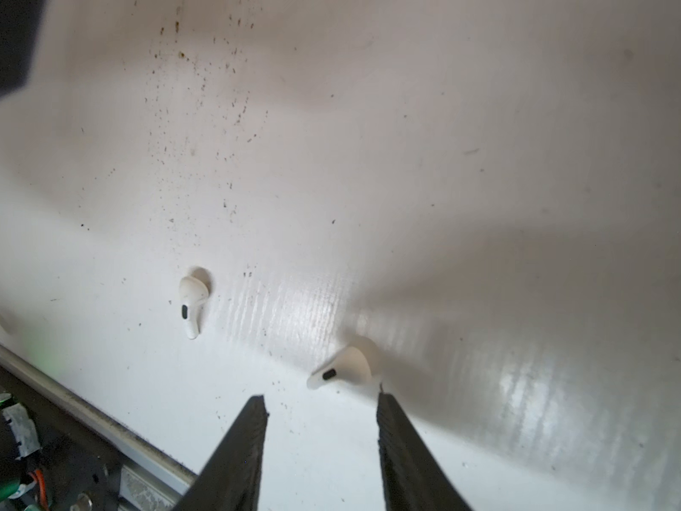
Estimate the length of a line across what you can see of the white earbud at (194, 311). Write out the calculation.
Actual span ≈ 3.2 cm
Opposite edges: (194, 277), (194, 338)
Span in pixels = 338 − 277 = 61 px
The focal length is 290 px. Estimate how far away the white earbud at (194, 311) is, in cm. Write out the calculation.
Distance from the camera = focal length × actual span ÷ span in pixels = 290 × 3.2 ÷ 61 = 15.2 cm
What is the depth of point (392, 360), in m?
0.123
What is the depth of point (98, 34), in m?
0.169
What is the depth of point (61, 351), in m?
0.209
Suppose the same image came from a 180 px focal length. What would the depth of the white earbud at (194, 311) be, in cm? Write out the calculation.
Distance from the camera = focal length × actual span ÷ span in pixels = 180 × 3.2 ÷ 61 = 9.4 cm
